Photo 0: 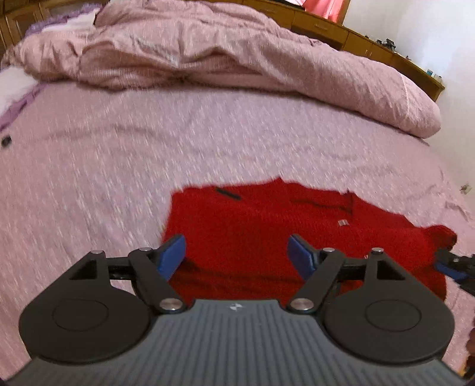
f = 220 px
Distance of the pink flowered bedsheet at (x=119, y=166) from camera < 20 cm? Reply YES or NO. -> NO
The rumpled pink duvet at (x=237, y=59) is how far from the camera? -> I'd say 50.2 cm.
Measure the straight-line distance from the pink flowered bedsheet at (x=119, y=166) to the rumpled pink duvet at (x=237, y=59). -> Approximately 39.3 cm.
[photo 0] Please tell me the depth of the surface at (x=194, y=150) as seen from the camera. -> 38.1 cm.
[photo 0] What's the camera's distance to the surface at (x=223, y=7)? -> It's 81.2 cm away.
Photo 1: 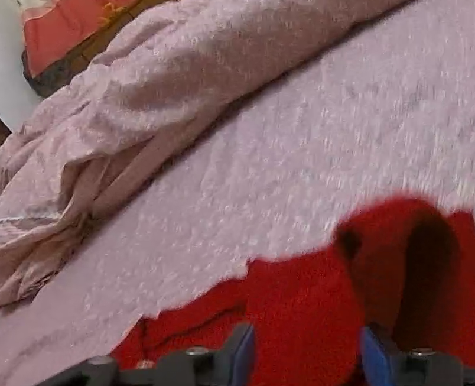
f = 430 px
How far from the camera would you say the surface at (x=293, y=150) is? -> It's roughly 48.2 cm from the lens.
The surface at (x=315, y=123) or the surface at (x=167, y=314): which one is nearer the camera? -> Should be the surface at (x=167, y=314).
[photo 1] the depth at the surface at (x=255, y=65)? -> The depth is 64.1 cm.
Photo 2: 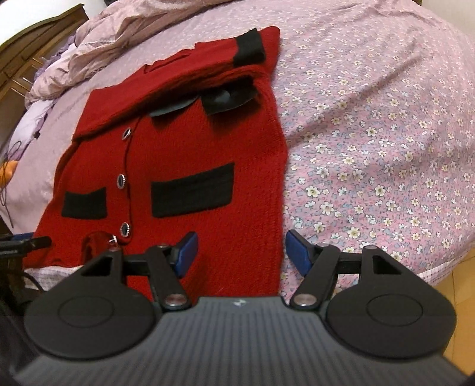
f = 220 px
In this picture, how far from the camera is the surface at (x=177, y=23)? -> Depth: 61.0 cm.
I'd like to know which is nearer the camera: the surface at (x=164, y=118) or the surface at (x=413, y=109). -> Pretty sure it's the surface at (x=413, y=109).
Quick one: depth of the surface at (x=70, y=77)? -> That's 67.5 cm.
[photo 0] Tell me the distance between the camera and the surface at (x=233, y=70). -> It's roughly 53.0 cm from the lens.
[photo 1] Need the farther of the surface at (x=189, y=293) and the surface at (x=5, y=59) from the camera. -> The farther one is the surface at (x=5, y=59).
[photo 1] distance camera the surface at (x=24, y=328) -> That's 68.2 cm.
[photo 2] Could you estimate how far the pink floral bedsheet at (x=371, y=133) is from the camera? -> Close to 19.2 cm.
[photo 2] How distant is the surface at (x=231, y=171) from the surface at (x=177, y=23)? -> Looks like 70.9 cm.
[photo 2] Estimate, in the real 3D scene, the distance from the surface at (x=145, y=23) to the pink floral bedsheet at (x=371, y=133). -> I get 80.9 cm.
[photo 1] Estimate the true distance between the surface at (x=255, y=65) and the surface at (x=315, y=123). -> About 19.5 cm.
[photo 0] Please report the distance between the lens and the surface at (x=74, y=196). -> Looks like 26.3 cm.
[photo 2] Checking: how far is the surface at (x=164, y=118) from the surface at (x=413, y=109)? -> About 31.7 cm apart.
